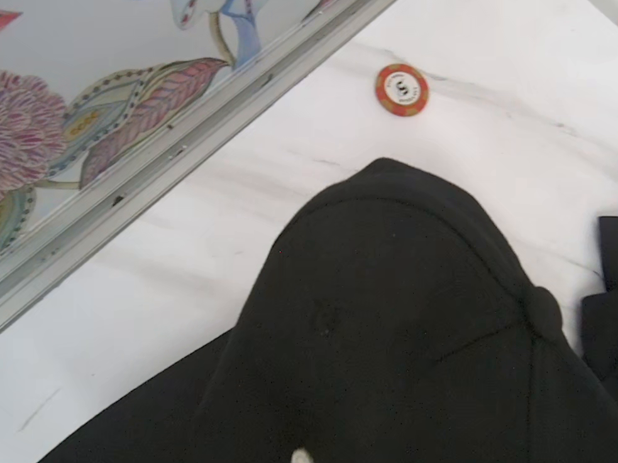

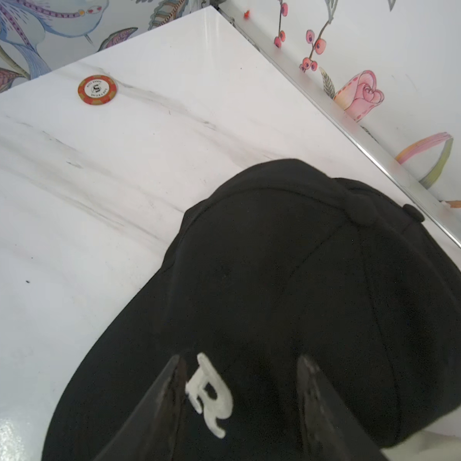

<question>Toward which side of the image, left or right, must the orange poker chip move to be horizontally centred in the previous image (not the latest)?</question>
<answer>Left</answer>
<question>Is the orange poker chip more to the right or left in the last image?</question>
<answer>Left</answer>
